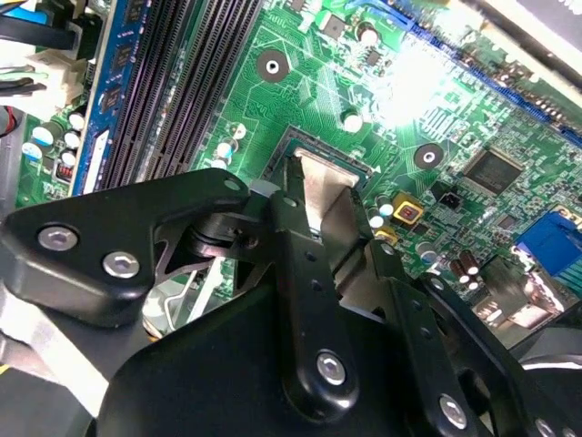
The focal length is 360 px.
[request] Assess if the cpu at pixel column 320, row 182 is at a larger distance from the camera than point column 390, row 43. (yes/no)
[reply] yes
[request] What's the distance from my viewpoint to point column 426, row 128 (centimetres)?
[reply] Approximately 14.8 cm.
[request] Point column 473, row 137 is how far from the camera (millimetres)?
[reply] It's about 149 mm away.
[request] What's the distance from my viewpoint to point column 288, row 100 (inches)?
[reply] Roughly 5.6 in.
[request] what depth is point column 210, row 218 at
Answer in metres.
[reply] Estimated at 0.105 m.
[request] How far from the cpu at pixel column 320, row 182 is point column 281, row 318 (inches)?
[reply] roughly 3.5 in
